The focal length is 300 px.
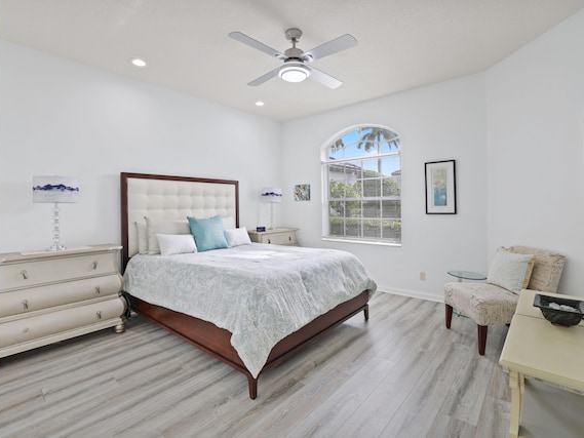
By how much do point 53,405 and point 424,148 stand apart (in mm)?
4404

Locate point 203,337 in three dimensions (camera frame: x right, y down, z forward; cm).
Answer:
(-72, 98, 252)

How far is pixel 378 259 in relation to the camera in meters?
4.44

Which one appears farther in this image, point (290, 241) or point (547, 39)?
point (290, 241)

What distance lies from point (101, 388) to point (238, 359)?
1.01m

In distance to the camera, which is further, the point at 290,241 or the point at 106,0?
the point at 290,241

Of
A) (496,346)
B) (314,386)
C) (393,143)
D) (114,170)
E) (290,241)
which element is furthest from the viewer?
(290,241)

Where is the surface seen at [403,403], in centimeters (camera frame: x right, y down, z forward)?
(74, 122, 196)

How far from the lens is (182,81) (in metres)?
3.77

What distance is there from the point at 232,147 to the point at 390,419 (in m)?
4.09

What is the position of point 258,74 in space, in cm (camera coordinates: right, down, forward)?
(-39, -171, 359)

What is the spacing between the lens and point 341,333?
3.03 m

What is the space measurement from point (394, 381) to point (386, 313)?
1376 mm

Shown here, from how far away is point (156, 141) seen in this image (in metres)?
3.92

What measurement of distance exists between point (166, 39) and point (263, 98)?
5.58ft

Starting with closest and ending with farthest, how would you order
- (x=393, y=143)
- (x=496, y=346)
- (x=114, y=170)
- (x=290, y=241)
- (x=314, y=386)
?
(x=314, y=386) → (x=496, y=346) → (x=114, y=170) → (x=393, y=143) → (x=290, y=241)

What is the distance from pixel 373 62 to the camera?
3.23 meters

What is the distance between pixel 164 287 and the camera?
293cm

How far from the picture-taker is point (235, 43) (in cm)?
290

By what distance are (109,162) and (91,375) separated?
88.2 inches

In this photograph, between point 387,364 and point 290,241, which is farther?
point 290,241

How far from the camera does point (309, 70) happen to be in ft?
8.71

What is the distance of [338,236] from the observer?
5072 millimetres
